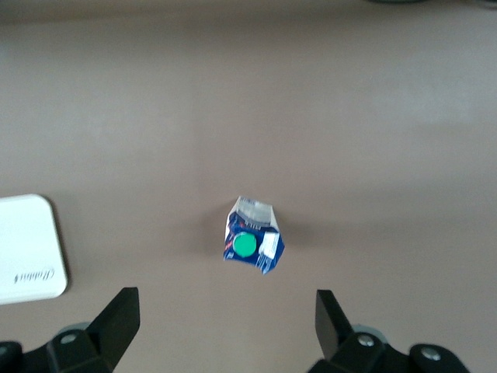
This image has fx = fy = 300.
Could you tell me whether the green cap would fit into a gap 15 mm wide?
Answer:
No
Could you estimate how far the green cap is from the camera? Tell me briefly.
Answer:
Measured from the camera, the green cap is 432 mm away.
